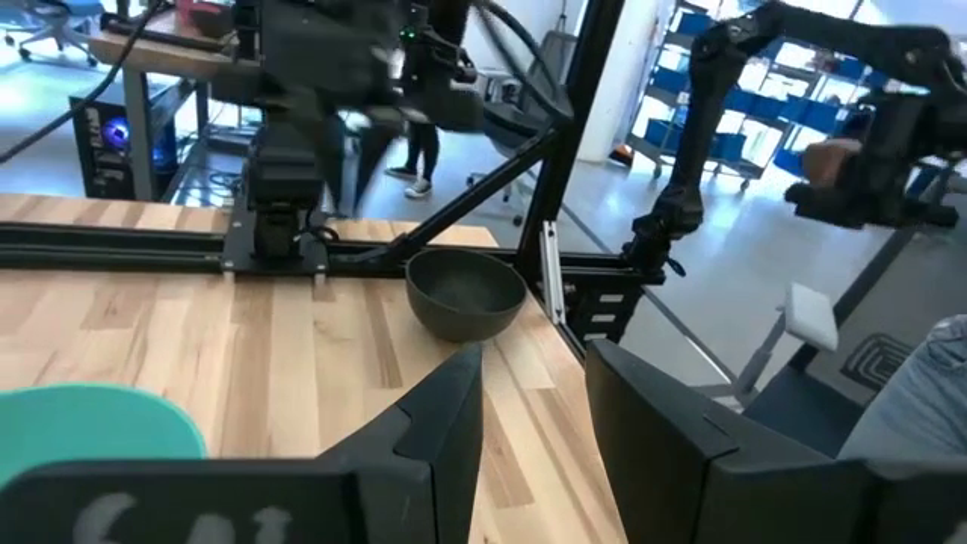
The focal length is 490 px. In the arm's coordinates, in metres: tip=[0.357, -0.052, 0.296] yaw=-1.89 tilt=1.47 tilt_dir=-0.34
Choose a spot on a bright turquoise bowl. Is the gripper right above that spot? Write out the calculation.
Bright turquoise bowl: pixel (71, 422)
Spot straight below the gripper: below the image
Error right in the image ≈ -0.178 m
Error up in the image ≈ 0.081 m
Image right, in the arm's axes = (cos(yaw), sin(yaw)) = (cos(-1.89), sin(-1.89)) = (-0.314, -0.949)
Image up, in the arm's axes = (-sin(yaw), cos(yaw)) = (0.949, -0.314)
Move = error right × image right + error up × image up = -0.178 × (-0.314, -0.949) + 0.081 × (0.949, -0.314) = (0.133, 0.143) m
New position = tip + move = (0.357, -0.052) + (0.133, 0.143) = (0.490, 0.091) m
Length of the move = √(0.133² + 0.143²) = 0.195 m
Lined up (within 0.02 m)? 0.195 ≥ 0.02, so no
